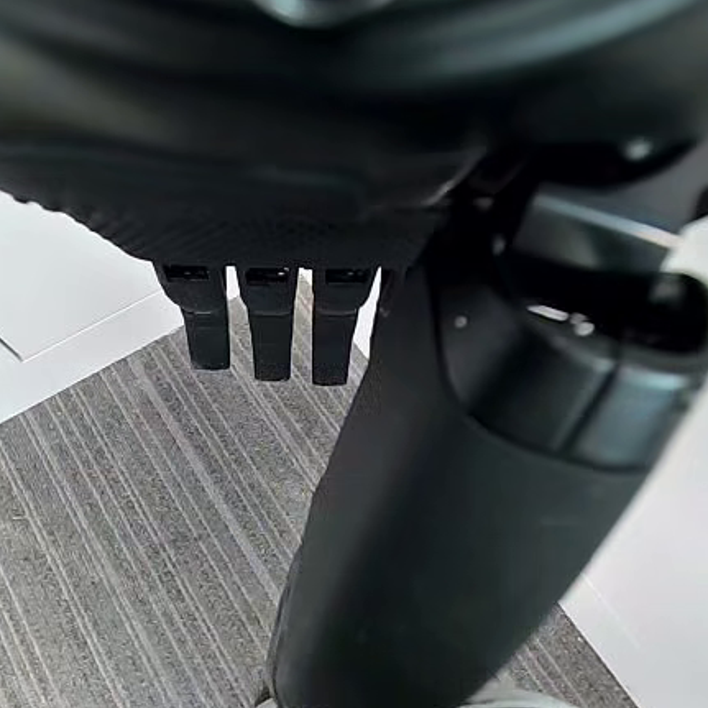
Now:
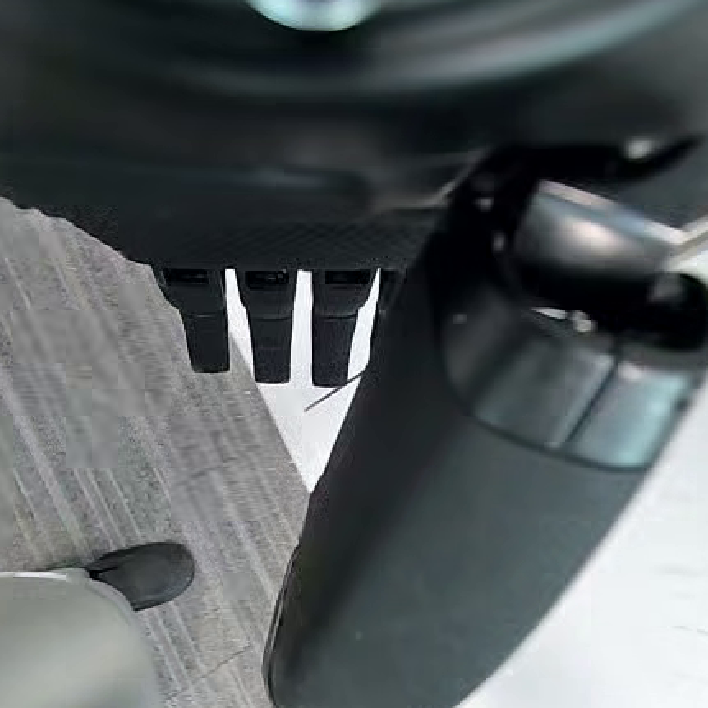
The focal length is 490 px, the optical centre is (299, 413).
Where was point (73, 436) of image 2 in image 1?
[280, 537]
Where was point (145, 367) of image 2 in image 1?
hidden
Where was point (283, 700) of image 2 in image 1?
on the gripper
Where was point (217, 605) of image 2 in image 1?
hidden
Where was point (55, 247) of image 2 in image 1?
[237, 368]
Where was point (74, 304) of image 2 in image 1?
[261, 414]
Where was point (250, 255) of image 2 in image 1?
on the gripper
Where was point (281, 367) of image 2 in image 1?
on the gripper
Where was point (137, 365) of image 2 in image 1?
[324, 459]
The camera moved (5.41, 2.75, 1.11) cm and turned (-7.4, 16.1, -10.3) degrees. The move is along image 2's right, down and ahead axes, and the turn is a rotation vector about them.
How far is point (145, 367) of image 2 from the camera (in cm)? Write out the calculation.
In image 1: hidden, so can't triangulate
Depth ≈ 61.3 cm
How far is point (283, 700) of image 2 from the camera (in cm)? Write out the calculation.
In image 1: it moves with the camera, so can't triangulate
Depth ≈ 6.6 cm
